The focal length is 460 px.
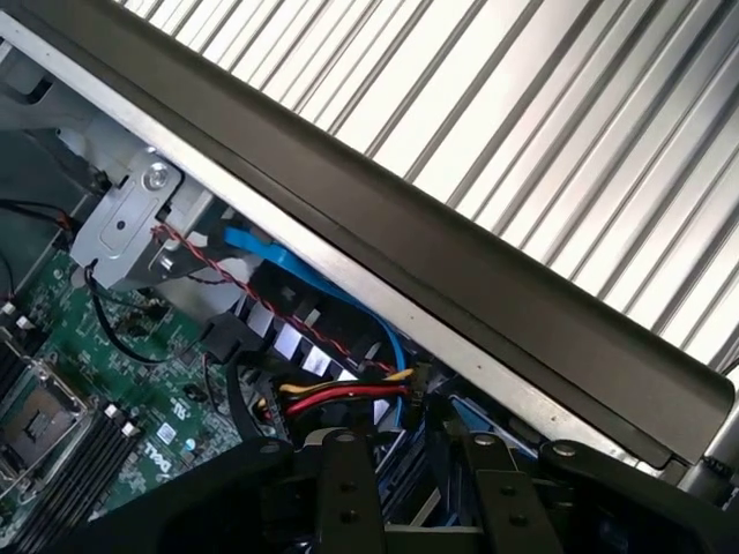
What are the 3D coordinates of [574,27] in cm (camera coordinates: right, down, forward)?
(16.0, -19.9, 35.1)

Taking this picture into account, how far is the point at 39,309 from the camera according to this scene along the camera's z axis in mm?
389

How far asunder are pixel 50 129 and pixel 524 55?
0.346m

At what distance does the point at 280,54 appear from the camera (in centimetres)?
40.3

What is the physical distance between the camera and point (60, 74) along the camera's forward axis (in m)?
0.221

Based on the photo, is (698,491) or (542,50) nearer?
(698,491)

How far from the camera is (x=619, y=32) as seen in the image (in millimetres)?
343

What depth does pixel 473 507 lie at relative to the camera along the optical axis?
8.4cm

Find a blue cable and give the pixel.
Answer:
(278, 260)

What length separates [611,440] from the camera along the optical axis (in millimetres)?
141

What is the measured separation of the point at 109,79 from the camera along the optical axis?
0.701 ft

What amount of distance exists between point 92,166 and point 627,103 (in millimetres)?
379

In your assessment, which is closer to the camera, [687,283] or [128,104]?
[128,104]

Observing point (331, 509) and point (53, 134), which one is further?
point (53, 134)

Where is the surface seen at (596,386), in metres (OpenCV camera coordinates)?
(0.072, 0.033, 0.143)

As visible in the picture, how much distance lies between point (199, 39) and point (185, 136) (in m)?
0.289

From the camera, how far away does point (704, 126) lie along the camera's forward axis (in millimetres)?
319

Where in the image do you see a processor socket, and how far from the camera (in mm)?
[35,417], 367 mm

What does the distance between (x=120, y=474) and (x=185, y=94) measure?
292 mm
